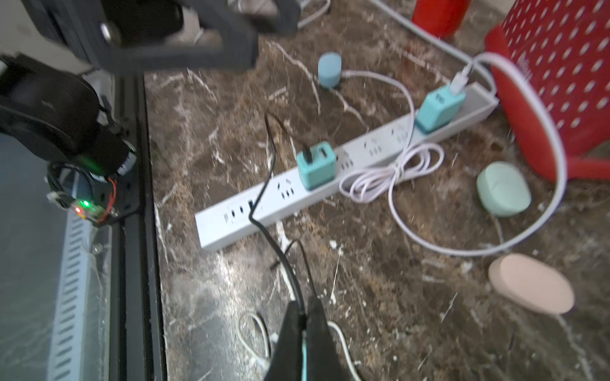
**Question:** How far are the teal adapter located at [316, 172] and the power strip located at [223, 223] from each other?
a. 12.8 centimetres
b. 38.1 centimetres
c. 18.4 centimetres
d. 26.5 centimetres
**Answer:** a. 12.8 centimetres

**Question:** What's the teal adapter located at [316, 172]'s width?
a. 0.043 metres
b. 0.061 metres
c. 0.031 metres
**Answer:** a. 0.043 metres

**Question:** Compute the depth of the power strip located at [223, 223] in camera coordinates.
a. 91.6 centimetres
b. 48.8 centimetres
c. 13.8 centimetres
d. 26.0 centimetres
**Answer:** d. 26.0 centimetres

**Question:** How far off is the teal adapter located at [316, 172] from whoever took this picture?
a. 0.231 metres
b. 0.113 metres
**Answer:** a. 0.231 metres

